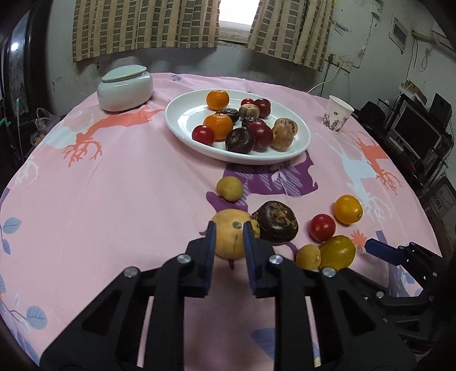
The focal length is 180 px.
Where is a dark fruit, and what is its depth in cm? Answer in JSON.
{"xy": [239, 141], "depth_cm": 22.6}
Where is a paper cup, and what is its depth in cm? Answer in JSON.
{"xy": [338, 112], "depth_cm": 33.1}
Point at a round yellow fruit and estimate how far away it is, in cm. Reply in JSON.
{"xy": [338, 250], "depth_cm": 13.2}
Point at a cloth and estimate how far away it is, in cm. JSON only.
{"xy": [111, 193], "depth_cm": 17.1}
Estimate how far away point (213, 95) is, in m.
0.32
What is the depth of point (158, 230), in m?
0.15
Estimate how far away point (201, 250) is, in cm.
8.7
